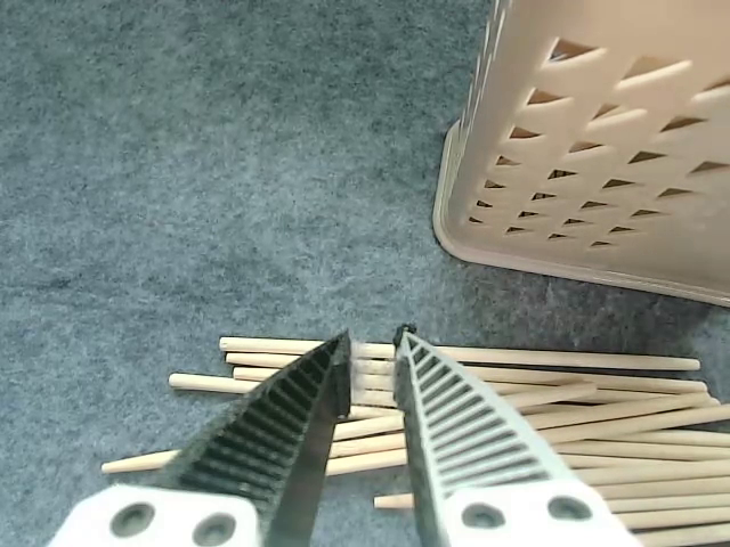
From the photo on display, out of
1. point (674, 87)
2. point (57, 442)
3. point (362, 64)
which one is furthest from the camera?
point (362, 64)

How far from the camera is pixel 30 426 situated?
0.204 m

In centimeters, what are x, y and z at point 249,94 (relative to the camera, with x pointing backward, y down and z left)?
(-25.2, -8.7, 5.6)

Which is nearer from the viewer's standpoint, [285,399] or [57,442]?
[285,399]

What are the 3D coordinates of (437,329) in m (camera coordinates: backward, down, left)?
(-0.215, 0.024, -0.031)

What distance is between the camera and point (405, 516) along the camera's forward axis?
19.4 cm

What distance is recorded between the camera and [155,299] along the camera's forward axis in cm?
22.0

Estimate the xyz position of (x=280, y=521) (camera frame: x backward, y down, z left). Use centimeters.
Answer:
(-8.2, 4.0, 1.3)

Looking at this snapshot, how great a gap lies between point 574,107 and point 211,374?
0.164 m

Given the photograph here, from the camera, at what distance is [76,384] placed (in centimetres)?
20.9

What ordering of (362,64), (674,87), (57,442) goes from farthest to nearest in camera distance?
(362,64), (57,442), (674,87)

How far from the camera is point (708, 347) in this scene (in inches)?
8.39

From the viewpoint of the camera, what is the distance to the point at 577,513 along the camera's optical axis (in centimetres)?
7.2

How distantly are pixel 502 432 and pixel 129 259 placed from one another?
0.189 meters

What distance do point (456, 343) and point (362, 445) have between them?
0.056 meters

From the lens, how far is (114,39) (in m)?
0.263

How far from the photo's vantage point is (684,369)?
20.6 cm

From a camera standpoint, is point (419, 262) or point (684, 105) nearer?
point (684, 105)

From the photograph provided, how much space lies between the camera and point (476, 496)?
0.073 metres

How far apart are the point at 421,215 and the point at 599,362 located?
9.5 centimetres

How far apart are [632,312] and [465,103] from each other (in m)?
0.122

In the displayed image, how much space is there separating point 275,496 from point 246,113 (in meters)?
0.204

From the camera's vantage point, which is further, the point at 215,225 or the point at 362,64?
the point at 362,64
